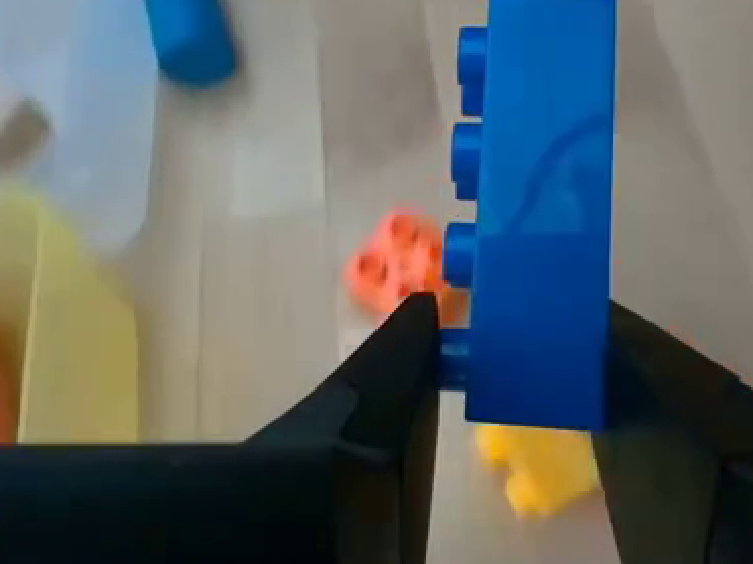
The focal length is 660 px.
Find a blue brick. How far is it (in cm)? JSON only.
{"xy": [536, 254], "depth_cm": 9.4}
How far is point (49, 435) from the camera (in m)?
0.160
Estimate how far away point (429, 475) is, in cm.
8.5
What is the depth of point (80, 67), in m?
0.285
